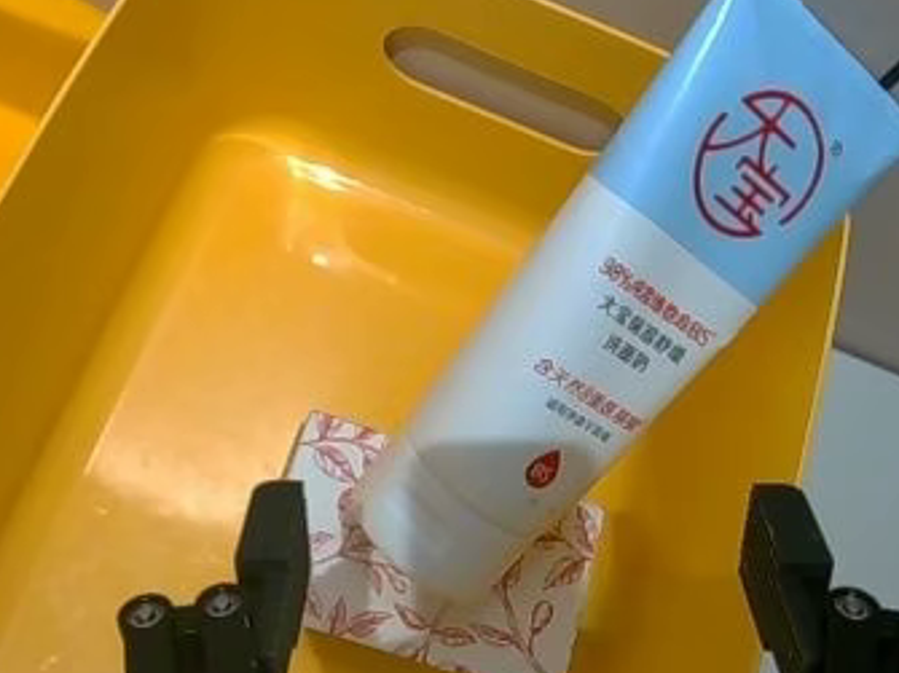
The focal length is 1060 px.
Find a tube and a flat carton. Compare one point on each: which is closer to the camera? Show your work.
Tube: pixel (648, 336), depth ≈ 23.1 cm
Flat carton: pixel (446, 588), depth ≈ 28.7 cm
Depths: 23.1 < 28.7
Closer to the camera: tube
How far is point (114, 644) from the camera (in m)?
0.326
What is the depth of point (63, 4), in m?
0.316
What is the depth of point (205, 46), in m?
0.330
